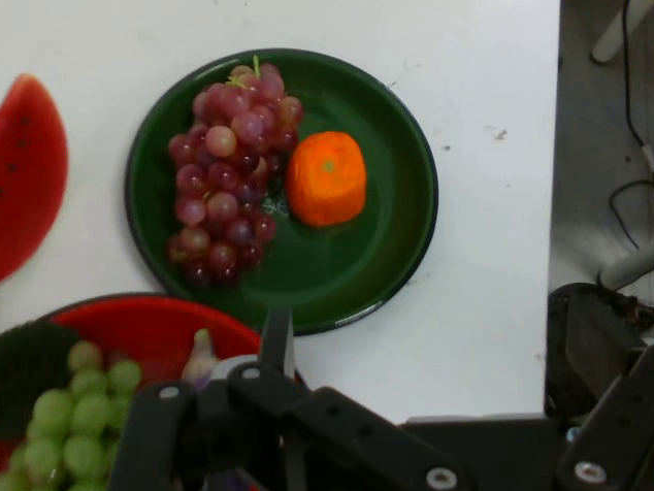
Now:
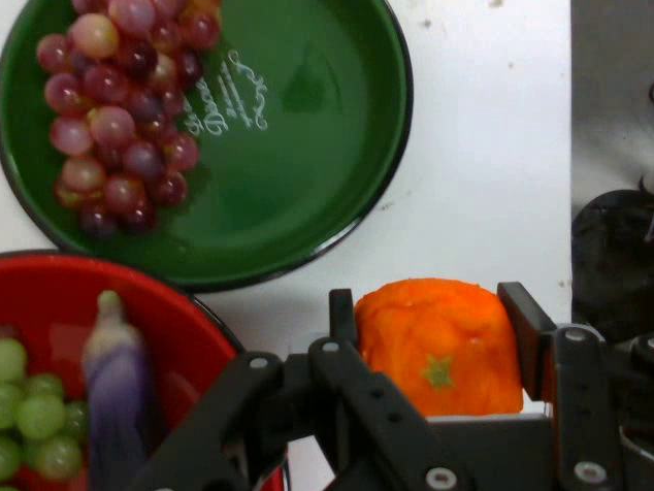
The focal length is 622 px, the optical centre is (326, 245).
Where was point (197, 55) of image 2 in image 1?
[280, 157]
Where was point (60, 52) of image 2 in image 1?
[187, 147]
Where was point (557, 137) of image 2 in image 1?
[540, 243]
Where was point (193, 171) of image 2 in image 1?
[268, 243]
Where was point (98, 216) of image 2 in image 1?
[199, 271]
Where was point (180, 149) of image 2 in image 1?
[264, 225]
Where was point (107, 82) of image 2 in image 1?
[225, 175]
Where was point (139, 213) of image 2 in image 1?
[228, 271]
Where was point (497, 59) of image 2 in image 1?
[498, 180]
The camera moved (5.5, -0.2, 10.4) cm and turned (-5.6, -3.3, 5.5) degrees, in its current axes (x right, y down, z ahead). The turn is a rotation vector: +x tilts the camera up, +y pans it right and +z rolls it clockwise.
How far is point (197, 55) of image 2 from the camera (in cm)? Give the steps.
In image 1: (280, 157)
Lens distortion: small
With the camera's turn undone = (280, 157) rotated by (5.6, 3.3, -5.5) degrees = (304, 98)
Disparity in x = 304 - 197 = 107 px
Pixels from centre = 304 - 326 = -22 px
Depth = (focal length * move right - pixels from centre * move ahead) / disparity = (622 * 5.5 - (-22) * 10.4) / 107 = (3421 - (-228.8)) / 107 = 3649.8 / 107 = 34.1 cm
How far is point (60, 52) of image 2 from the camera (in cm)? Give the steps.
In image 1: (187, 147)
Lens distortion: small
With the camera's turn undone = (187, 147) rotated by (5.6, 3.3, -5.5) degrees = (210, 97)
Disparity in x = 210 - 60 = 150 px
Pixels from centre = 210 - 326 = -116 px
Depth = (focal length * move right - pixels from centre * move ahead) / disparity = (622 * 5.5 - (-116) * 10.4) / 150 = (3421 - (-1206.4)) / 150 = 4627.4 / 150 = 30.8 cm
